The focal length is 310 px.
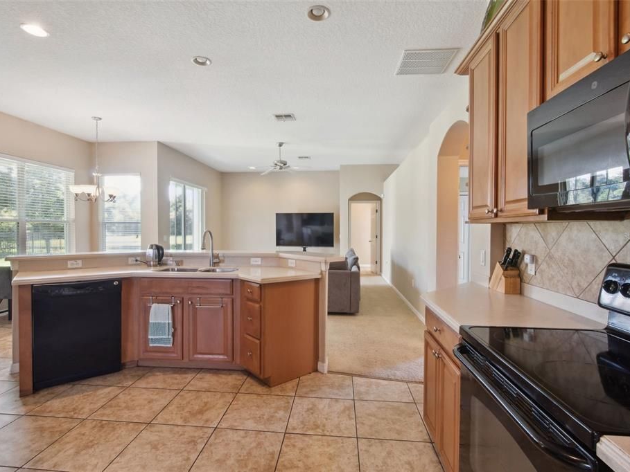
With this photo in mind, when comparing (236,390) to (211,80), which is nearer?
(236,390)

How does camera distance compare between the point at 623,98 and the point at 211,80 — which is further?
the point at 211,80

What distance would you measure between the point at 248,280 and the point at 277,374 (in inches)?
32.7

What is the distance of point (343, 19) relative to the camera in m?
2.26

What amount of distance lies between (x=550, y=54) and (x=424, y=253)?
10.6ft

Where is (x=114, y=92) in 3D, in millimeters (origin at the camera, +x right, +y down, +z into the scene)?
(-2316, -1655, 3480)

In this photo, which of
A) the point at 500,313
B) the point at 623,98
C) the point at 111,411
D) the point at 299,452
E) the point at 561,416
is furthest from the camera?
the point at 111,411

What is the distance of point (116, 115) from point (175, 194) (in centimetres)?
240

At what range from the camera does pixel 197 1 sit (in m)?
2.07

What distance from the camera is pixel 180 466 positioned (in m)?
1.68

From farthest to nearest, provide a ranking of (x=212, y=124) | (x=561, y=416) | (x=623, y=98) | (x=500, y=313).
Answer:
(x=212, y=124) > (x=500, y=313) > (x=623, y=98) > (x=561, y=416)

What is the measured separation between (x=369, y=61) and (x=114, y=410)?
3.52 metres

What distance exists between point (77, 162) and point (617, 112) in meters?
6.87

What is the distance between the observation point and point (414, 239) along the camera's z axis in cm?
495

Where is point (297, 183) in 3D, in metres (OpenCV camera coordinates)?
(-0.50, -1.48, 8.68)

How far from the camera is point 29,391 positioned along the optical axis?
7.71 feet

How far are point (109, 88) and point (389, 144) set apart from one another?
4391 millimetres

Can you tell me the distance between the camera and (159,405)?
225cm

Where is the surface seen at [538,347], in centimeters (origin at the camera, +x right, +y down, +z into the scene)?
(80, 40, 112)

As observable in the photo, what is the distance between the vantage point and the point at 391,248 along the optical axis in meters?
7.16

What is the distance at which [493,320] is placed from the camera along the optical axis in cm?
141

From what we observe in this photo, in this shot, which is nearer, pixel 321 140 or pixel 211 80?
pixel 211 80

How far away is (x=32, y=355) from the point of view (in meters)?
2.35
